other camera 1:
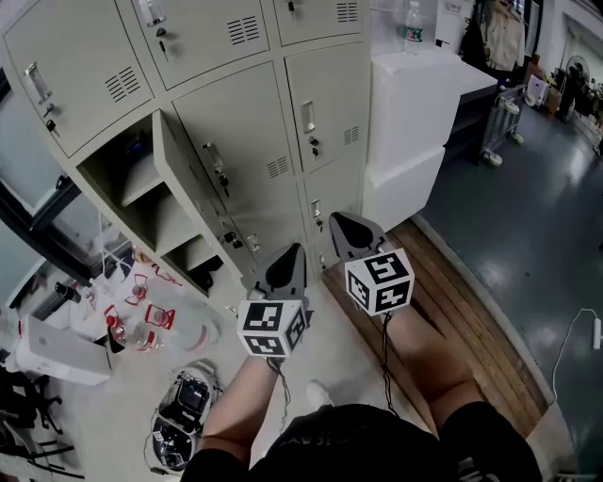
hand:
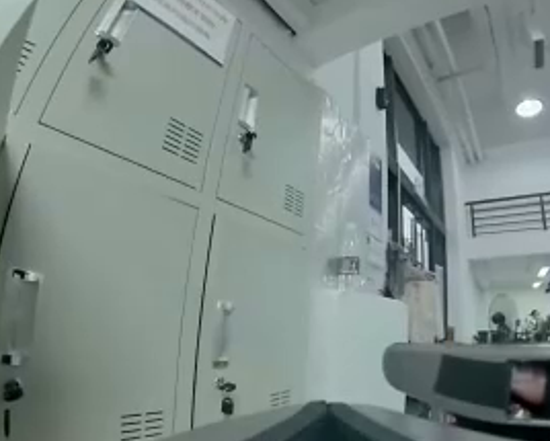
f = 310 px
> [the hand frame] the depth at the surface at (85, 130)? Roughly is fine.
Depth: 0.4 meters.
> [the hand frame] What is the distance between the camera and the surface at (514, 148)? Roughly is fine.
The depth is 5.5 meters.
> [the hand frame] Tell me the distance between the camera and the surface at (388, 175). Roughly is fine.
3.3 meters, roughly.
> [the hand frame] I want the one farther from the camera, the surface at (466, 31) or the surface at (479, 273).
the surface at (479, 273)
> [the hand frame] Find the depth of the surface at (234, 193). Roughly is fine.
Close to 0.6 meters.
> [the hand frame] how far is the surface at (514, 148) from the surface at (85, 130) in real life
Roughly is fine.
They're about 7.5 meters apart.
